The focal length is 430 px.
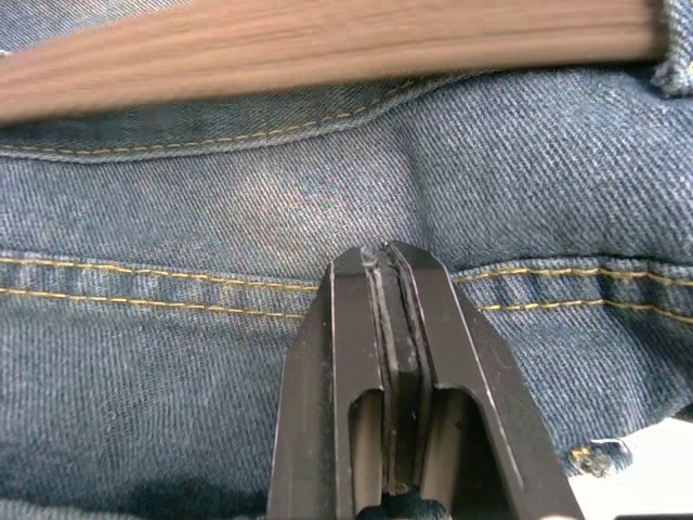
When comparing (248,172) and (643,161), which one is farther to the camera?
(248,172)

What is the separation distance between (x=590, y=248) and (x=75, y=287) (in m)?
0.115

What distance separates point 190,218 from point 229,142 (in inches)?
0.84

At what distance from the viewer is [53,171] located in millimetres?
110

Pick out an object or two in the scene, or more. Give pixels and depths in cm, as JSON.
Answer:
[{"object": "denim shorts", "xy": [217, 358], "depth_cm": 9.7}]

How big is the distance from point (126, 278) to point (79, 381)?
0.025 metres

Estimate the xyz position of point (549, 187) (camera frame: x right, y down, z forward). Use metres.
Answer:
(0.039, -0.013, 0.081)

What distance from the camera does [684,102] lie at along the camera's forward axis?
0.074 meters

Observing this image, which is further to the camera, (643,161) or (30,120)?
(30,120)

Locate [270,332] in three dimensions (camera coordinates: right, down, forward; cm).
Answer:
(-1.7, 1.7, 9.6)

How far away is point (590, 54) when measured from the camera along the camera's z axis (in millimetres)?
77

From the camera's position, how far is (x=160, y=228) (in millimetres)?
105

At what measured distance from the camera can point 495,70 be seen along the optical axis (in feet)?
0.277

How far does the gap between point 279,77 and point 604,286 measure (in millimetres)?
78

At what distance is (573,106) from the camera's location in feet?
0.263

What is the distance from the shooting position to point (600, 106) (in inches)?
3.08

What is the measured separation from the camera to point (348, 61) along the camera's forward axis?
86 mm
